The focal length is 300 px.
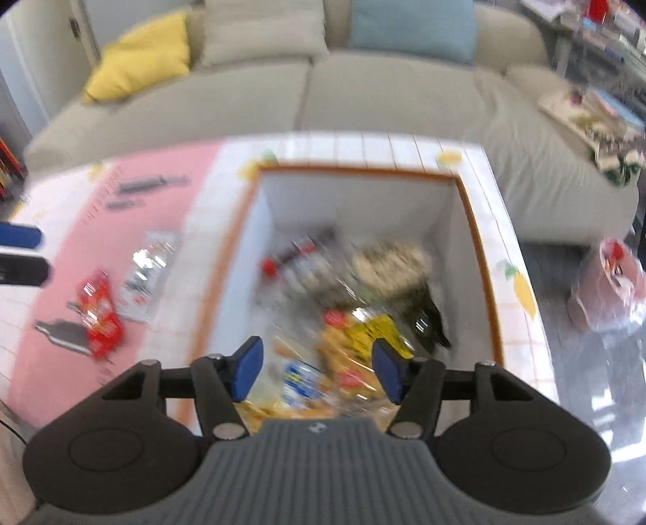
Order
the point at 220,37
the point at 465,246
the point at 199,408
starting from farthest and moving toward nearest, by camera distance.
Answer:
1. the point at 220,37
2. the point at 465,246
3. the point at 199,408

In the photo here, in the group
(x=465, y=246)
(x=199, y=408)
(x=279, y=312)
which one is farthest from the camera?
(x=279, y=312)

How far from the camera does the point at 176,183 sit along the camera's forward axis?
0.483 m

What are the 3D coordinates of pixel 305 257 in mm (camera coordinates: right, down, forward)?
(-14, -16, 326)

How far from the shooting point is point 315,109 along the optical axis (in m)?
0.606

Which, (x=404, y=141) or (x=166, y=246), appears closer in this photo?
(x=166, y=246)

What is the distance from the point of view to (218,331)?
8.88 inches

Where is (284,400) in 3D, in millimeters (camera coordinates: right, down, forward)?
(-27, 100, 222)

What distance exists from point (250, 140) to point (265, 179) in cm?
28.9

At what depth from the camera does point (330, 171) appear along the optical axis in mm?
302

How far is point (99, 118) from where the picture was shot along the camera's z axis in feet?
2.481

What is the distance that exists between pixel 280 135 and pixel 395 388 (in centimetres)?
57.9

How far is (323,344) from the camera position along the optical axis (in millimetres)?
263

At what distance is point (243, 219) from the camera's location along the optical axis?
26.8 cm

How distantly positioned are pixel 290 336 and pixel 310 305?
0.122 ft

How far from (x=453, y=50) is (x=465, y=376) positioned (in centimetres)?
108.4

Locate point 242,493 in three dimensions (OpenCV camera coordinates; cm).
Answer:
(-1.2, 3.6, 3.8)

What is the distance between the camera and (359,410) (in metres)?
0.212

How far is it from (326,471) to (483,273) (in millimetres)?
222

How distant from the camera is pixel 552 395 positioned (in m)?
0.253

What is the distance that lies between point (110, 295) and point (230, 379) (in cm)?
36.7

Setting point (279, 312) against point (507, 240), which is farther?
point (507, 240)

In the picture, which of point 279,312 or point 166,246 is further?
point 166,246
